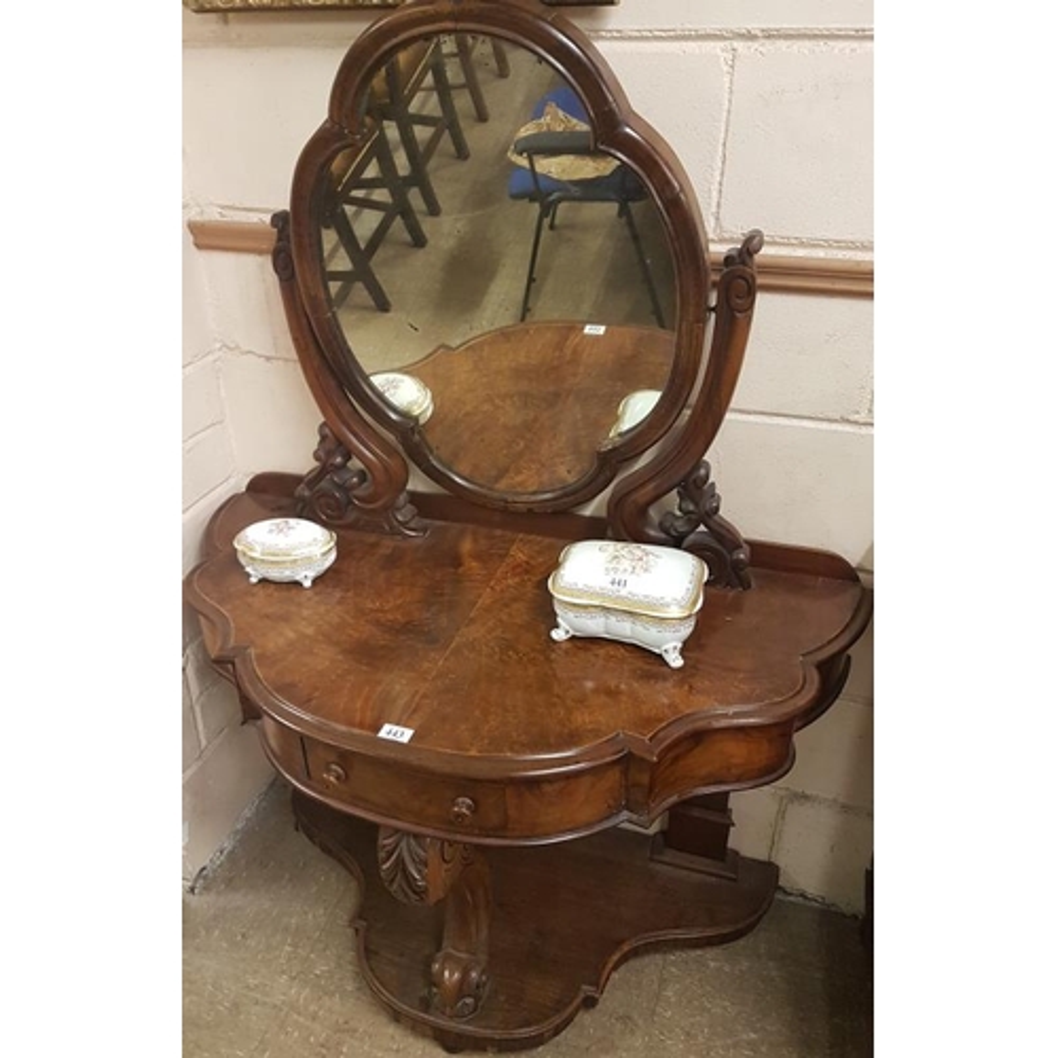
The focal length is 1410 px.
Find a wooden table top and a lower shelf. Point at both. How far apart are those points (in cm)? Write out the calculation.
Wooden table top: at (498, 650), depth ≈ 223.4 cm
Lower shelf: at (536, 925), depth ≈ 270.3 cm
Difference in the image plane ≈ 57.0 cm
Depth difference = 270.3 - 223.4 = 46.9 cm
Total distance = √(difference in the image plane² + depth difference²) = √(57.0² + 46.9²) = 73.8 cm
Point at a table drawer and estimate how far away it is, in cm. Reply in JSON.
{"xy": [466, 798], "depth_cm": 208.4}
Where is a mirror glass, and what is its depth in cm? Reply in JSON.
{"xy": [498, 263], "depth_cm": 225.0}
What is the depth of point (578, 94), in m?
2.07
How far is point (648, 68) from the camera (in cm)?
214.8
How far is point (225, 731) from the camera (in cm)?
287.7
